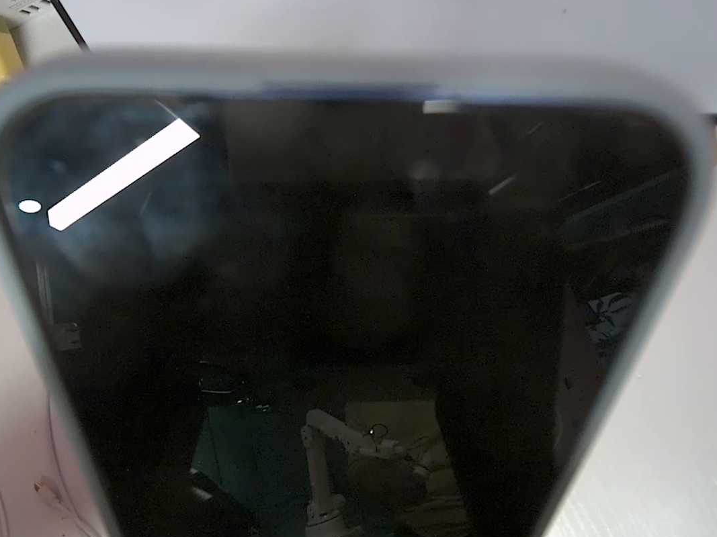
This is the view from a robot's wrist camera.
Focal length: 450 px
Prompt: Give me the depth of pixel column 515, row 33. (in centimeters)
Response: around 19.9 cm

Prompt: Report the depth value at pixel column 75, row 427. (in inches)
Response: around 2.7 in

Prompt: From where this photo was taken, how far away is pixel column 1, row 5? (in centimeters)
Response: around 33.4 cm

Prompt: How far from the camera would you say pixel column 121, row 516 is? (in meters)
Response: around 0.073 m

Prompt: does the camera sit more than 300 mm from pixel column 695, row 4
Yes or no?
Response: no

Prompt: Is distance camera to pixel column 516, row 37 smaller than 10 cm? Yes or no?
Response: no

